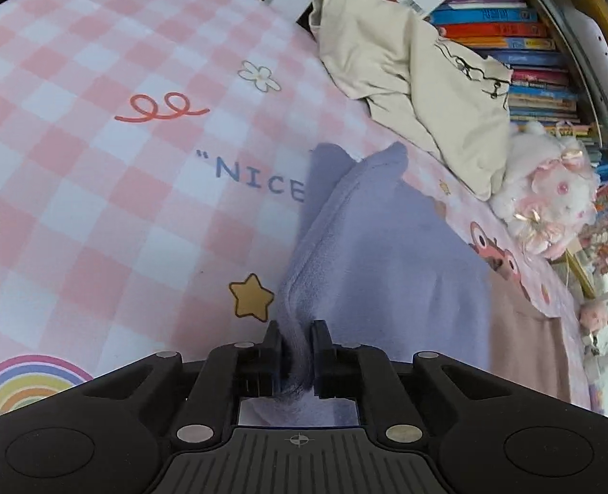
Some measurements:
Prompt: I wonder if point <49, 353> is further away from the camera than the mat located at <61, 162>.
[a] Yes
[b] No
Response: [b]

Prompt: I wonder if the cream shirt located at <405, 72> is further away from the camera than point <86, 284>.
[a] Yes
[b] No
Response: [a]

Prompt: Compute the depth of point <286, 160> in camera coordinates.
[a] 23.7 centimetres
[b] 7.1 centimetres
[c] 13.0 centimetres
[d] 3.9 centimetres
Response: [a]

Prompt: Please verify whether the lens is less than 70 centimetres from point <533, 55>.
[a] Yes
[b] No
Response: [a]

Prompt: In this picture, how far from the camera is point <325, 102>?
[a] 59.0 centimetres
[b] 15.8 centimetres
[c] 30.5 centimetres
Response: [c]

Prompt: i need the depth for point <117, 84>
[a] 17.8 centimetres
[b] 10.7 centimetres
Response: [a]

